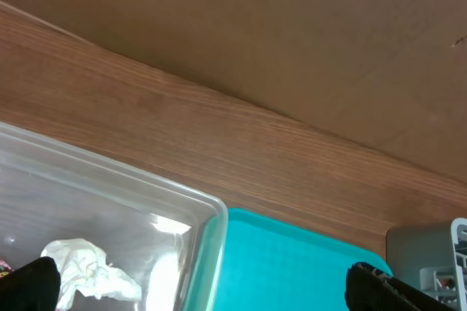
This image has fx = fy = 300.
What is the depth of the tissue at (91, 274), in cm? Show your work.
Physical size: about 5.9 cm
Edge pixels: (87, 241), (94, 297)
Size in pixels = sqrt((94 - 87)^2 + (297 - 241)^2) = 56 px
Distance = focal length * physical size / size in pixels = 300 * 5.9 / 56 = 31.6 cm
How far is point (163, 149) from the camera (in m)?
0.45
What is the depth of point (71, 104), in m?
0.43
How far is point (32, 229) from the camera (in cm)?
35.3
